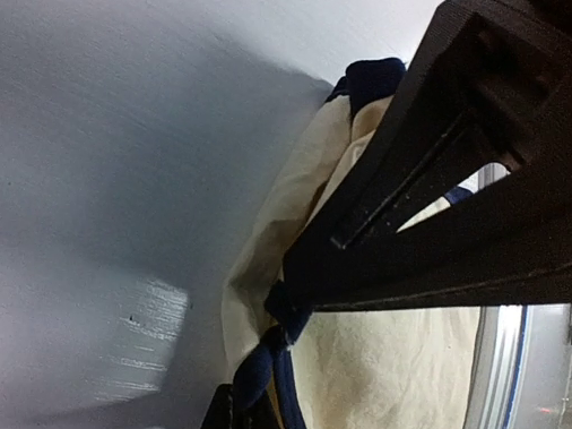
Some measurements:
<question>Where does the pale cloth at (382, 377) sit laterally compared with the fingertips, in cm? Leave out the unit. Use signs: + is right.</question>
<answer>4.9</answer>
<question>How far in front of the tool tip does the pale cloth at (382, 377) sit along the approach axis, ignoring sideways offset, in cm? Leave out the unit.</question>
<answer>1.8</answer>
